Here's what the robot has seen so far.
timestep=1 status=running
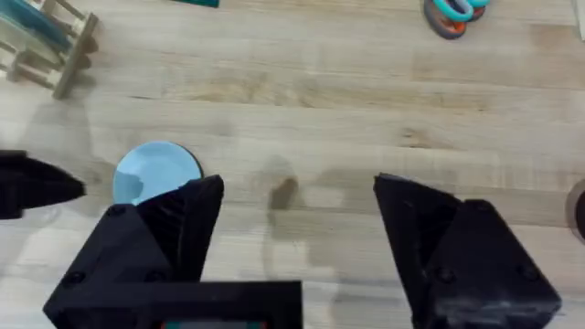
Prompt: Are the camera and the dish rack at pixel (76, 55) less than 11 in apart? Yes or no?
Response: no

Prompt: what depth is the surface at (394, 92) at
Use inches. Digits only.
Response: 17.6

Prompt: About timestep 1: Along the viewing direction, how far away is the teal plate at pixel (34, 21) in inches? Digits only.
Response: 14.6

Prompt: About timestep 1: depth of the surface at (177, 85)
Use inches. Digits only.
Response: 17.8

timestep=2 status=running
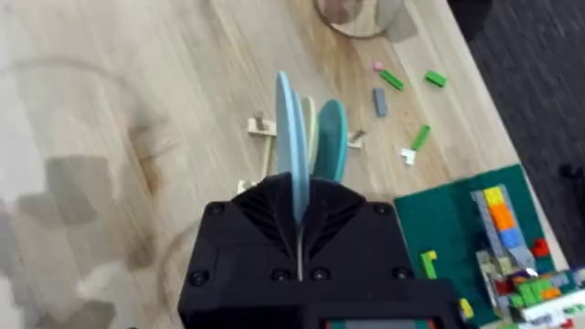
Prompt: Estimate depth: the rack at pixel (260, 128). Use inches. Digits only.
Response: 14.5

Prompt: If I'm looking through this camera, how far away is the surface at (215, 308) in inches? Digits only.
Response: 3.9

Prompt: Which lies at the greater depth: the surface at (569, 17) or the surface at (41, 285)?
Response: surface at (569, 17)

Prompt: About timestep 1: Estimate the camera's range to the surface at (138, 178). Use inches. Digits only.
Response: 17.1

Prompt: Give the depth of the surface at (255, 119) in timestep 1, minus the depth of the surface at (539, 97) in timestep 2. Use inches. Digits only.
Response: -36.0

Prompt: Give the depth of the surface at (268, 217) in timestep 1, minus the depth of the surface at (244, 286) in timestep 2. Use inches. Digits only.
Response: 12.9

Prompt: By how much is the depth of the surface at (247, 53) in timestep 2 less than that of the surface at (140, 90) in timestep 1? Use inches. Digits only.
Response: 2.7

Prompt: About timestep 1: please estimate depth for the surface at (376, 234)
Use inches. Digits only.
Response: 16.8

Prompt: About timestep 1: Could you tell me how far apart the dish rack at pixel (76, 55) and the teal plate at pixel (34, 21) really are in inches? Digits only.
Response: 3.2

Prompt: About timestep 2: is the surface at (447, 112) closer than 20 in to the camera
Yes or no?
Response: yes

